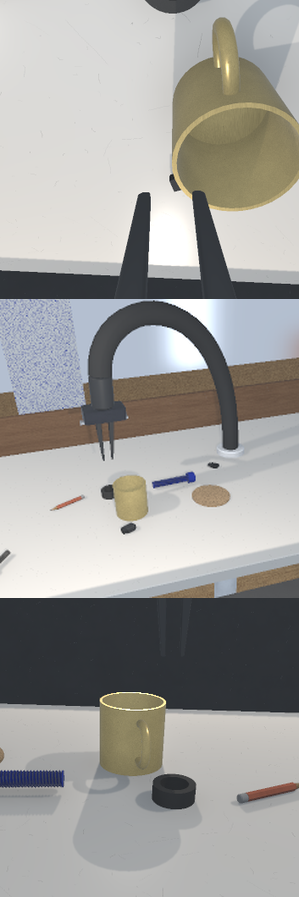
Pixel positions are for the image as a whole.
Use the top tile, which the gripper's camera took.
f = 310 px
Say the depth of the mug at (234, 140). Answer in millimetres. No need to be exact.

Approximately 269 mm.

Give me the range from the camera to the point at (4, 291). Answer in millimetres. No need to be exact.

Approximately 641 mm.

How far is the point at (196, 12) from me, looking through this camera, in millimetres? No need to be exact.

Approximately 216 mm.

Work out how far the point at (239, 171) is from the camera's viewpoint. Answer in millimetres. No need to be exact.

Approximately 237 mm.

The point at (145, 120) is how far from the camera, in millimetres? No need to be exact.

Approximately 269 mm.

